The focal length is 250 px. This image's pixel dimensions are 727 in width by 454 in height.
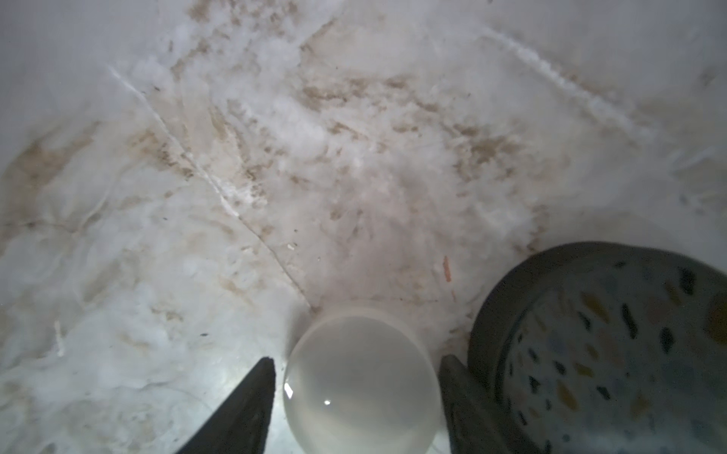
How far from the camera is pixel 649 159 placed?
0.088 m

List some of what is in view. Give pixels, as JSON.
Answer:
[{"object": "black lid", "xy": [598, 345]}, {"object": "clear lid", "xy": [362, 393]}]

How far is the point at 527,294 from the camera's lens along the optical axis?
81mm

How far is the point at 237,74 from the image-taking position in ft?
0.350

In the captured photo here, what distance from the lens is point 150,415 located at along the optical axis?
113 mm

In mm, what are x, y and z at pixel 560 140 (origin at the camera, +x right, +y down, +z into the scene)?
(73, -28, 92)

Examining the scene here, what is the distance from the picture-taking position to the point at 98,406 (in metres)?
0.116

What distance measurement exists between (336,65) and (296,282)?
0.083 meters

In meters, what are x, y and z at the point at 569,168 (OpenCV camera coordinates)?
(0.076, -0.019, 0.091)

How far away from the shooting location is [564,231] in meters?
0.092

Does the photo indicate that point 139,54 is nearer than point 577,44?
No

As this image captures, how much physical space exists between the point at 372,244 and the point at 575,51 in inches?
3.84

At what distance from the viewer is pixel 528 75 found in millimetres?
93

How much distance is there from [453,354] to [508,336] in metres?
0.025

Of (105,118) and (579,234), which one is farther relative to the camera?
(105,118)

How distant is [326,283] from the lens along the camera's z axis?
10.3 centimetres
